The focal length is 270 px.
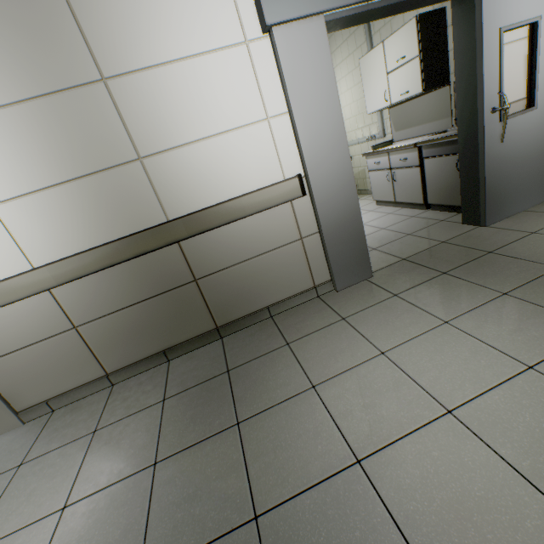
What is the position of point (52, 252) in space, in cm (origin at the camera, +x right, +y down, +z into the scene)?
(-160, -14, 198)

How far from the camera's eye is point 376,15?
2.19 metres

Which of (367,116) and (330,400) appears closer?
(330,400)

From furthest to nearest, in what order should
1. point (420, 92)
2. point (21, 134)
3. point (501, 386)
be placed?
point (420, 92) > point (21, 134) > point (501, 386)

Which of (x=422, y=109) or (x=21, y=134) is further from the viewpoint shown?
(x=422, y=109)

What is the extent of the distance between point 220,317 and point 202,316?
0.16 meters

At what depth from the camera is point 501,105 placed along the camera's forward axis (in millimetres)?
2512

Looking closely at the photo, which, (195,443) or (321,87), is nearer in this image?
(195,443)

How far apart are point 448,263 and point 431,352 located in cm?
119

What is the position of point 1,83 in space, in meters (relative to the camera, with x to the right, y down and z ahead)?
(-1.65, -1.14, 1.65)

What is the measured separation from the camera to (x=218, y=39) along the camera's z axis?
6.16 ft

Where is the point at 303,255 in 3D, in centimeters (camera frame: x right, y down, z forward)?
(30, -15, 252)

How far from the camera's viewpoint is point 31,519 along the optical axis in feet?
4.80

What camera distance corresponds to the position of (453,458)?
113 cm

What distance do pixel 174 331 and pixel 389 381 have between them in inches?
69.0

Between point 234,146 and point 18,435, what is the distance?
283 cm

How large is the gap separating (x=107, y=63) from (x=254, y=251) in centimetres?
161

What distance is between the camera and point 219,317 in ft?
8.12

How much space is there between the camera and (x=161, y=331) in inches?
93.2

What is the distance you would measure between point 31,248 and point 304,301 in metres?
2.19

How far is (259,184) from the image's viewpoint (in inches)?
87.9

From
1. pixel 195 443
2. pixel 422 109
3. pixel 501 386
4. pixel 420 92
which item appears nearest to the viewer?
pixel 501 386

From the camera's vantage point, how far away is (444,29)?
3.29m
